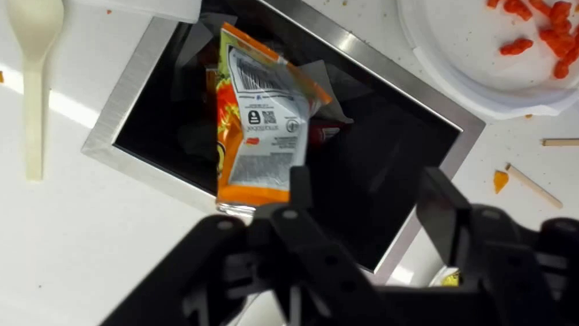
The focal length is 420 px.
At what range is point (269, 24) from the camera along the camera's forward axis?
1.078 feet

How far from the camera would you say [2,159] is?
1.030 ft

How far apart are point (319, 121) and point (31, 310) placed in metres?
0.28

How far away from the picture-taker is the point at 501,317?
79 mm

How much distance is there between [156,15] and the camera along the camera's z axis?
1.011 ft

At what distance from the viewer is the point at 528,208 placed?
41.2 cm

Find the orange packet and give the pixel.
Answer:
(266, 125)

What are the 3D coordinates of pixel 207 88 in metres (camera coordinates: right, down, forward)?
(-0.065, -0.059, 0.331)

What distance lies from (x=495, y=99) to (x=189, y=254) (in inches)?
12.59

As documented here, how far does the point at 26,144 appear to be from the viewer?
312 mm

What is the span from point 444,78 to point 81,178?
29.5 centimetres

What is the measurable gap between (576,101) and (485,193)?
11.9 centimetres

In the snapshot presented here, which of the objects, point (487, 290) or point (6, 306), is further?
point (6, 306)

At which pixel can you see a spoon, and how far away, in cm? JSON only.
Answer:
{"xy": [34, 85], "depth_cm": 30.1}

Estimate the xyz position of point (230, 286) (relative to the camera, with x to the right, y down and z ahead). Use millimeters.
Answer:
(-16, 34, 117)

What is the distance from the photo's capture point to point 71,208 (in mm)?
332

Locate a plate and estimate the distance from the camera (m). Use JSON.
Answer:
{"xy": [450, 27], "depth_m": 0.349}

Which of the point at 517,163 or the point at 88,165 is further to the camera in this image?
the point at 517,163

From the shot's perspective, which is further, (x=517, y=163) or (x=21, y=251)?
(x=517, y=163)

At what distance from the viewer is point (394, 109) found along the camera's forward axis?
1.196 ft
